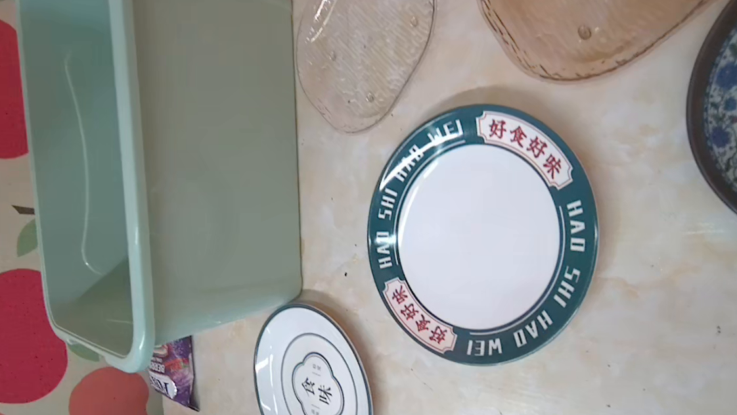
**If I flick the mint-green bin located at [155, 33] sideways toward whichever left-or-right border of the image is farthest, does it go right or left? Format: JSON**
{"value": "right"}

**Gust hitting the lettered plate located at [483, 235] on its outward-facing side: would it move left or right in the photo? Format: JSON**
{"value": "left"}

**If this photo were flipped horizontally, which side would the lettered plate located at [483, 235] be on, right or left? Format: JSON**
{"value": "left"}

